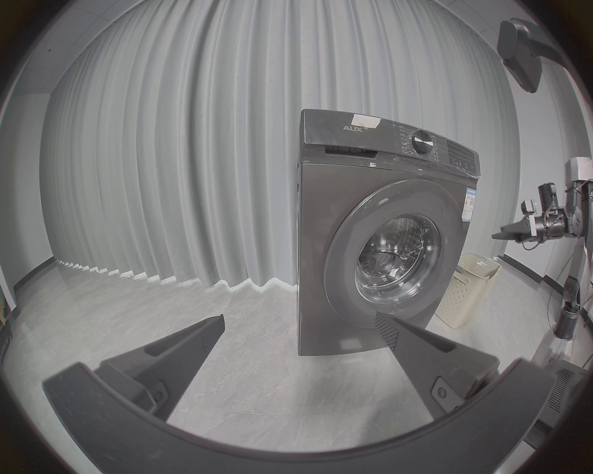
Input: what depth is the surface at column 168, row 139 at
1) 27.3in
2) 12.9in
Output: 1
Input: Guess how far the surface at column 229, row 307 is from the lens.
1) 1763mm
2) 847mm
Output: 2
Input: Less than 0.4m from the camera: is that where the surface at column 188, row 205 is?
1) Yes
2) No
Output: 2
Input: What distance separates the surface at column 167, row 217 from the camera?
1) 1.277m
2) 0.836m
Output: 2
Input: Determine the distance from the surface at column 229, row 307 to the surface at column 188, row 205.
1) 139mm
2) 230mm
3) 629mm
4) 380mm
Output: 3
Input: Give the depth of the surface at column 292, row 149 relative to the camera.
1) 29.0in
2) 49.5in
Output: 1
